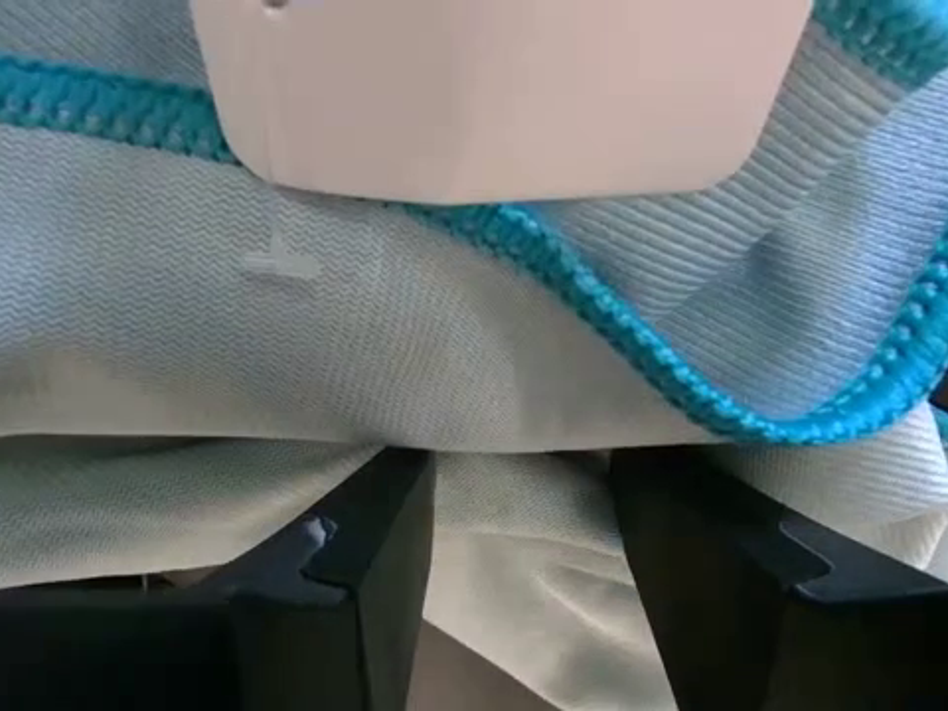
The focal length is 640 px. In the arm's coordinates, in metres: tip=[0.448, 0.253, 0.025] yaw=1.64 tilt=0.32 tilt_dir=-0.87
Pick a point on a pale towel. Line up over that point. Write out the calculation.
Pale towel: at (522, 496)
Spot straight below the gripper: (539, 461)
Error right in the image ~ -0.001 m
Error up in the image ~ -0.003 m
Image right, in the arm's axes = (cos(yaw), sin(yaw)) = (cos(1.64), sin(1.64)) = (-0.069, 0.998)
Image up, in the arm's axes = (-sin(yaw), cos(yaw)) = (-0.998, -0.069)
Move = error right * image right + error up * image up = -0.001 * (-0.069, 0.998) + (-0.003) * (-0.998, -0.069) = (0.003, -0.001) m
New position = tip + move = (0.448, 0.253) + (0.003, -0.001) = (0.451, 0.252) m
Length of the move = sqrt(0.003**2 + (-0.001)**2) = 0.003 m
Already lined up (within 0.02 m)? 0.003 < 0.02, so yes
